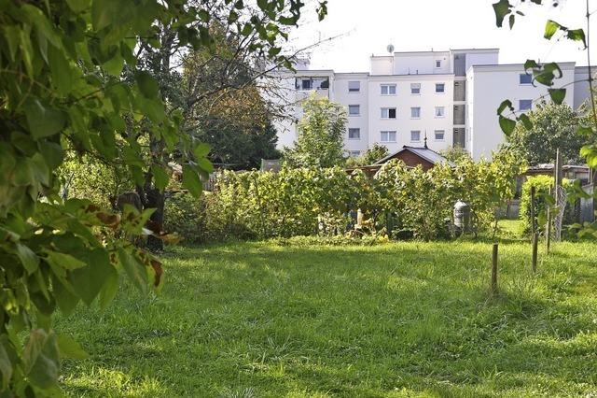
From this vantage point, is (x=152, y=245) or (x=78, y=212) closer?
(x=78, y=212)

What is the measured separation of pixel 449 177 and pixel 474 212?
88 cm

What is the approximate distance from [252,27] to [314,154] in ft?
85.6

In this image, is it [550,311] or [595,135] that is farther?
[550,311]

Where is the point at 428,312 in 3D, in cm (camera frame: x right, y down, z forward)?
(119, 104, 549)

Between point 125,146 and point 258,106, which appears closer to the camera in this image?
point 125,146

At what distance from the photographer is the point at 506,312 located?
17.8 feet

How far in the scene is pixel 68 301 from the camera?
0.74 metres

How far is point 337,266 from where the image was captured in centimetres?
821

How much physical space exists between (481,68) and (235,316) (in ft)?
150

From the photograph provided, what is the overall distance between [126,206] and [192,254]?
9.16 metres

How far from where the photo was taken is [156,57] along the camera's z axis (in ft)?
28.0

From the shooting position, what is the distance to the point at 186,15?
1.57m

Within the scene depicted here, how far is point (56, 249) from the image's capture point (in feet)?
2.36

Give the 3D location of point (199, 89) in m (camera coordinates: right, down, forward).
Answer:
(-1.61, -1.78, 9.74)

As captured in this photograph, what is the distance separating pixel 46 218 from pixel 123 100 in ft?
0.70

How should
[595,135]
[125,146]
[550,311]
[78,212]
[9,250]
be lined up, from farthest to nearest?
1. [550,311]
2. [595,135]
3. [125,146]
4. [78,212]
5. [9,250]

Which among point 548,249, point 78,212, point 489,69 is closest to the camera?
point 78,212

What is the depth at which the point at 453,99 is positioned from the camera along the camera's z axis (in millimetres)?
50125

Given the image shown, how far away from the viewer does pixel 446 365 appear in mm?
4227

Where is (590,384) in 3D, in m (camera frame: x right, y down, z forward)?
(1.87, 1.19, 3.84)

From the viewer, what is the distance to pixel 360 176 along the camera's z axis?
40.8 feet

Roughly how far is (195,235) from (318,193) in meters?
2.64
